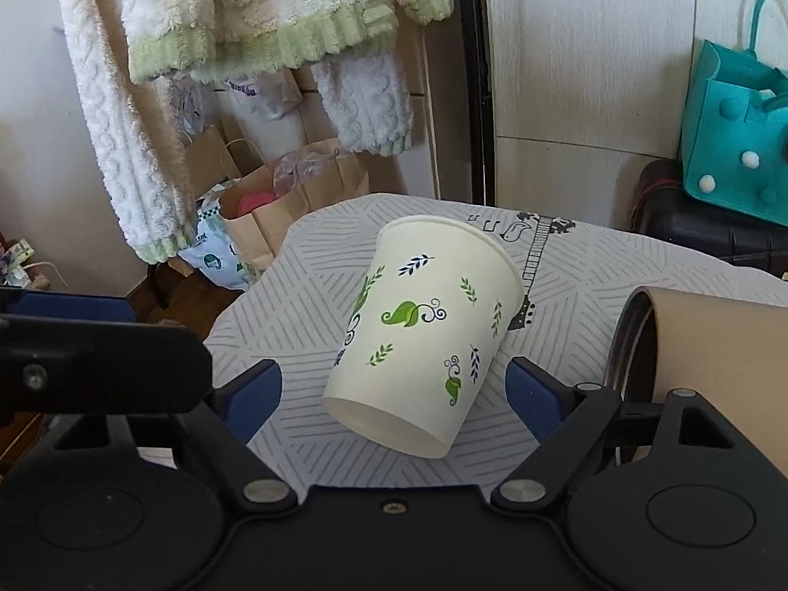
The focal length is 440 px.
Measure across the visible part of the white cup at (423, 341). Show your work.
Actual size ≈ 9.6 cm
Edges: (386, 445), (466, 224)
Apparent size = √((466 - 386)² + (445 - 224)²) = 235 px
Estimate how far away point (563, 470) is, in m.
0.060
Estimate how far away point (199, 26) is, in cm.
35.3
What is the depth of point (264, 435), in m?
0.185
